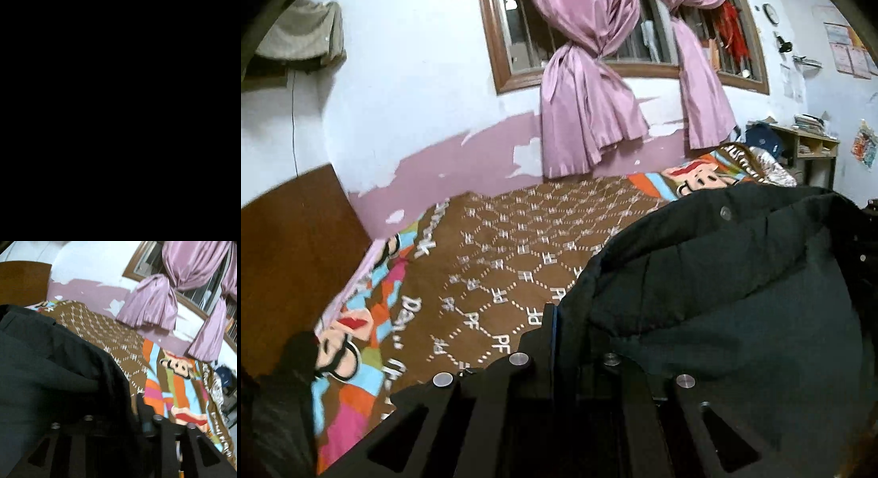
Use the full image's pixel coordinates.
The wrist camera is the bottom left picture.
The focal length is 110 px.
If I'm looking through this camera, how far away is pixel 176,298 in centimeters?
=> 74.6 centimetres
Determine whether pixel 76,277 or pixel 36,309 is closer to the camera.
=> pixel 36,309
Checking: how far is pixel 36,309 from pixel 74,319 in centimeters?
=> 37.1 centimetres
Estimate the distance that separates pixel 149,342 and pixel 176,298. [centimeters]
=> 49.0 centimetres
